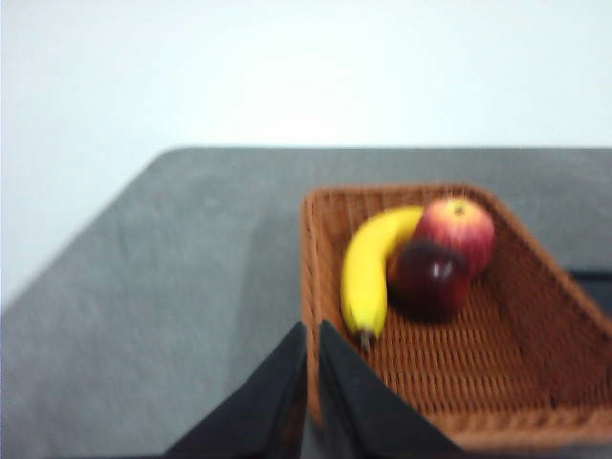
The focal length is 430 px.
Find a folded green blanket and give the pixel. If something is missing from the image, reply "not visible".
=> not visible
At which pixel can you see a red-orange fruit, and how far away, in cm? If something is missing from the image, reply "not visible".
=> <458, 232>, 36.6 centimeters
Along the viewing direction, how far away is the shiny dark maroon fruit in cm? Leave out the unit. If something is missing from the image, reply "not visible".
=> 33.0
